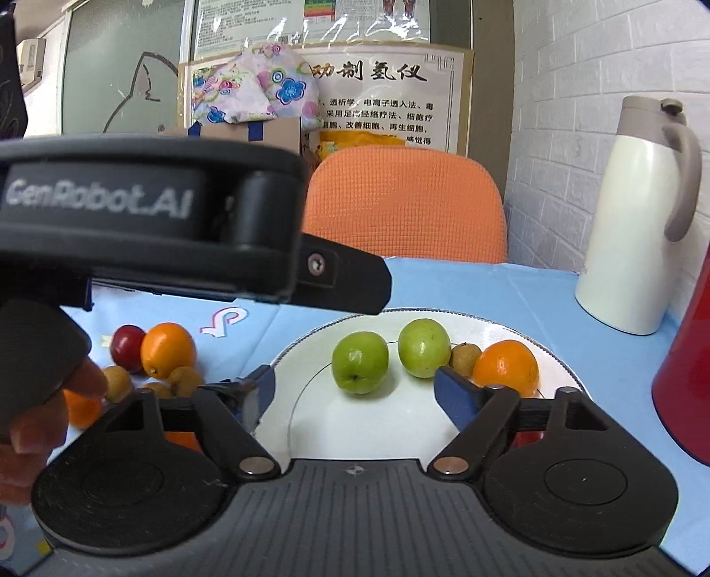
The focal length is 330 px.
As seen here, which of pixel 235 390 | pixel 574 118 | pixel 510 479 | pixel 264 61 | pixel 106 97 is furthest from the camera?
pixel 106 97

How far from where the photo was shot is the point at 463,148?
91.9 cm

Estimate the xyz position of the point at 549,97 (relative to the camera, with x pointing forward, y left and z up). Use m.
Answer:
(0.583, -0.451, 0.446)

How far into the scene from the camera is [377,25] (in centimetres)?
75.9

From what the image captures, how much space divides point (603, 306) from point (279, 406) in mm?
344

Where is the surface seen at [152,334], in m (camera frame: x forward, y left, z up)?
(0.207, 0.147, -0.033)

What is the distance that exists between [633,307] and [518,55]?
2.778ft

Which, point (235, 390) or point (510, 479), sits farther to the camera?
point (235, 390)

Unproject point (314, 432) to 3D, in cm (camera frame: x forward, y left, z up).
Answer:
(18.0, 2.4, -8.4)

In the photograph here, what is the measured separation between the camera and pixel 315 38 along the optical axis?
0.800 m

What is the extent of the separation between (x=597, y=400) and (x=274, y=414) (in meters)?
0.238

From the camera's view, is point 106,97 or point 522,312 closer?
point 522,312

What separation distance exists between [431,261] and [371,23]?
0.824 metres

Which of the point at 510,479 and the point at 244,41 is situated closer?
the point at 510,479

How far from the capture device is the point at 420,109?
34.50 inches

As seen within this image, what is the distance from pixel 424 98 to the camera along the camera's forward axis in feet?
2.811

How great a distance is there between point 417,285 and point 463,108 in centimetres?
76.4

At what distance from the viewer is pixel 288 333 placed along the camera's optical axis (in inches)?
11.23

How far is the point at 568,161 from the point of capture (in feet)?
1.776

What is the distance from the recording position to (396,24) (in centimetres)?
75.0

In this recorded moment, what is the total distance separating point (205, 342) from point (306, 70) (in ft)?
2.787

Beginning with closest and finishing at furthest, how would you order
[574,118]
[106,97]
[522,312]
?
[522,312] < [574,118] < [106,97]

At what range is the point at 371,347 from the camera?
20.0 centimetres
